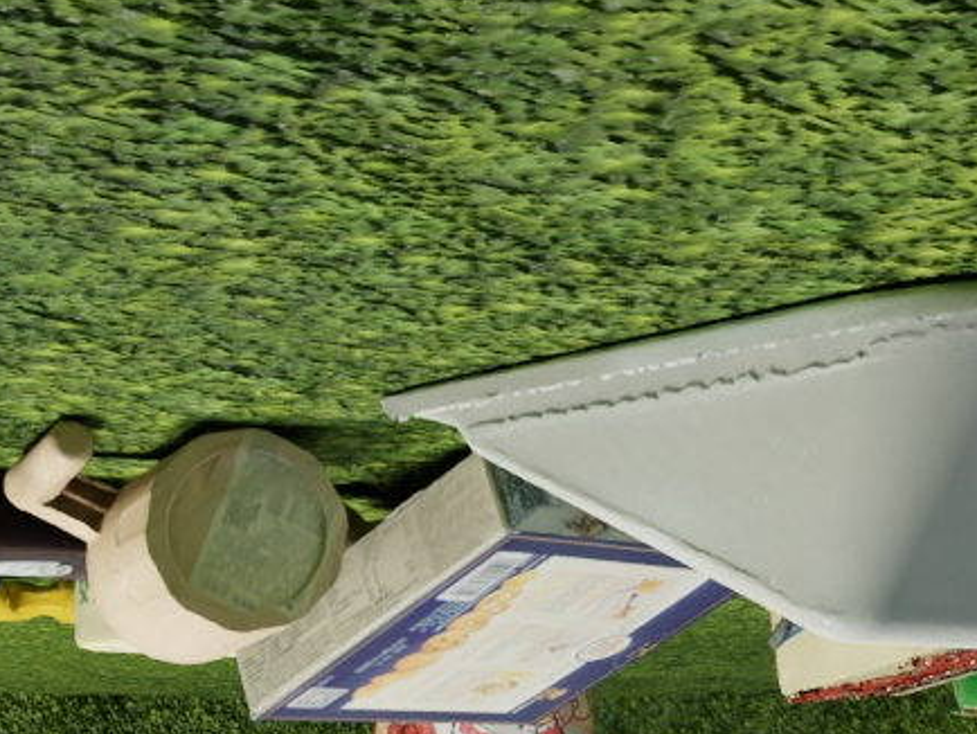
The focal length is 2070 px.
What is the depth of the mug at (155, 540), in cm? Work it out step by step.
Opposite edges: (6, 497), (341, 499)
Real size ≈ 13.2 cm
Size in the image = √((341 − 6)² + (499 − 497)²) = 335 px
Depth = focal length × real size ÷ size in the image = 2070 × 13.2 ÷ 335 = 81.6 cm
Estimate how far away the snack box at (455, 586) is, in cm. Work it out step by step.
Opposite edges: (238, 665), (729, 593)
Real size ≈ 22.2 cm
Size in the image = √((729 − 238)² + (665 − 593)²) = 496 px
Depth = focal length × real size ÷ size in the image = 2070 × 22.2 ÷ 496 = 92.6 cm
